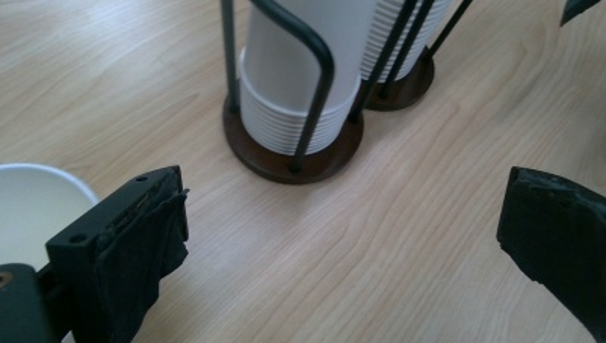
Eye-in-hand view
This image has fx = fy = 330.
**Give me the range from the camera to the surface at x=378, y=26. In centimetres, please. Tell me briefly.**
Roughly 22.5 cm from the viewpoint.

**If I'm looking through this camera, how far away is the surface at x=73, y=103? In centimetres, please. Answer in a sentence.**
The surface at x=73, y=103 sits about 24.1 cm away.

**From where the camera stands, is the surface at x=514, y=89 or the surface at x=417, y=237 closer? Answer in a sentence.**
Pretty sure it's the surface at x=417, y=237.

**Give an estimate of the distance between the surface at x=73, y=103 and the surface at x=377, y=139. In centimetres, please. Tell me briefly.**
Close to 23.1 cm.

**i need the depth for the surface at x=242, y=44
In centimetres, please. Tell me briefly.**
Looks like 29.0 cm.

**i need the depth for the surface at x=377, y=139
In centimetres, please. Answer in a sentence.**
The depth is 26.3 cm.

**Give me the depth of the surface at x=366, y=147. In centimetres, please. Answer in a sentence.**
Its depth is about 25.8 cm.

